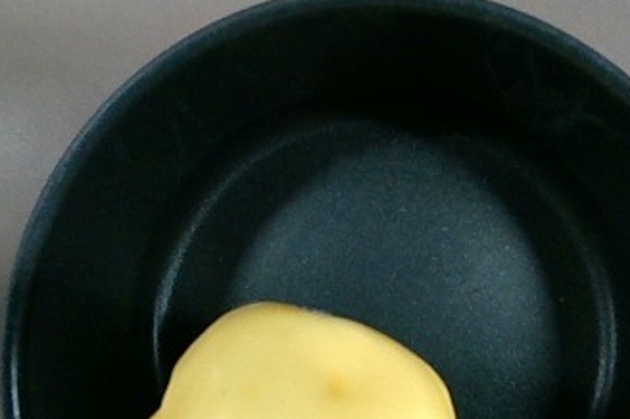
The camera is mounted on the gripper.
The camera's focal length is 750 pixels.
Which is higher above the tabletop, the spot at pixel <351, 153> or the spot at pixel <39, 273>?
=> It's the spot at pixel <39, 273>.
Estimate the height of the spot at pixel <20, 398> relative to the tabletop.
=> Its height is 85 millimeters.
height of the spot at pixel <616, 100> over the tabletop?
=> It's 84 millimeters up.
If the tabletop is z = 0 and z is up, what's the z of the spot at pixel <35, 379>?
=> Its height is 79 millimeters.
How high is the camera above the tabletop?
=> It's 250 millimeters up.
